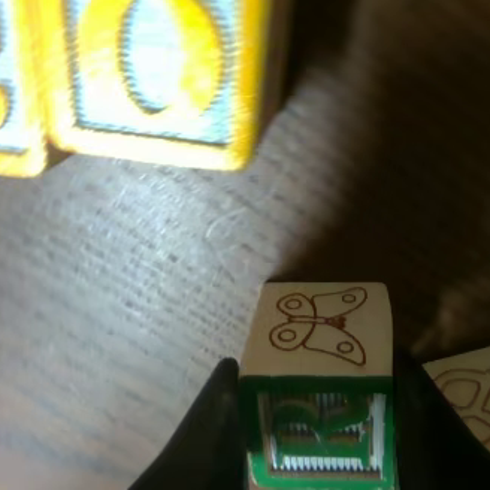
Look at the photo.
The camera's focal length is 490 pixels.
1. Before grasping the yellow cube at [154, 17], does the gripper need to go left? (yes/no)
Yes.
